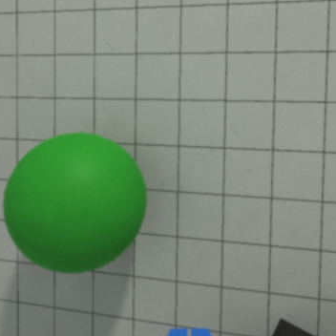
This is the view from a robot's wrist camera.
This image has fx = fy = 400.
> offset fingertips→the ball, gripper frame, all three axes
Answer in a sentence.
1.8 in left, 0.7 in up and 2.1 in forward to get there.
